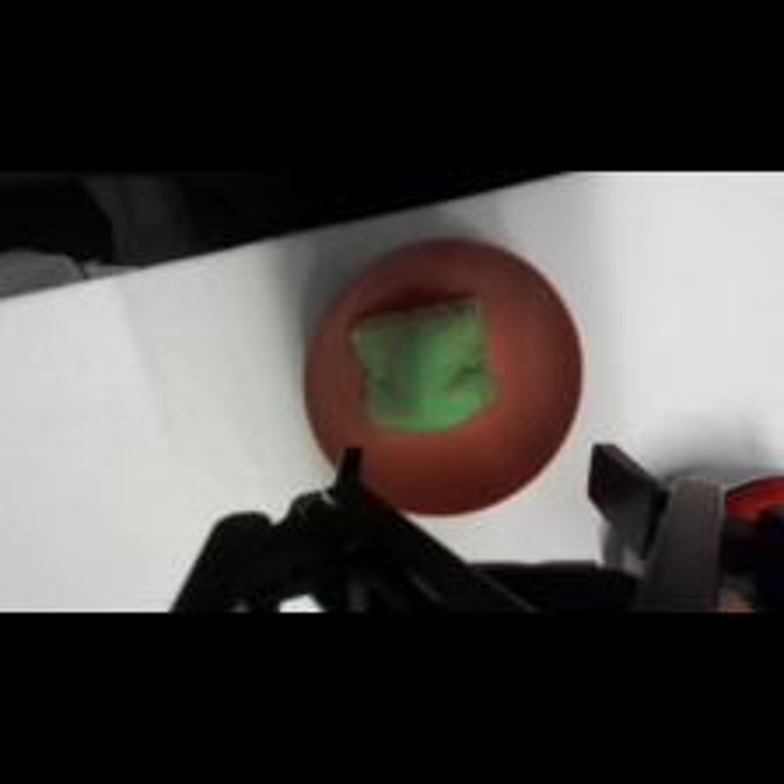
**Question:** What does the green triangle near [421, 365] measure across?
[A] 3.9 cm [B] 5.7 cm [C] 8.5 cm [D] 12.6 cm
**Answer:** C

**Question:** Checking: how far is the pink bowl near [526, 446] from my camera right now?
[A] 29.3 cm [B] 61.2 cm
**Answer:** A

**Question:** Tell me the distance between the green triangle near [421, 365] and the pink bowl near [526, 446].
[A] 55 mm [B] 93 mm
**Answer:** B

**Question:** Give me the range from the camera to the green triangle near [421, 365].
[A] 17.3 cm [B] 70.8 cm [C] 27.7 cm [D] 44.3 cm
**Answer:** C

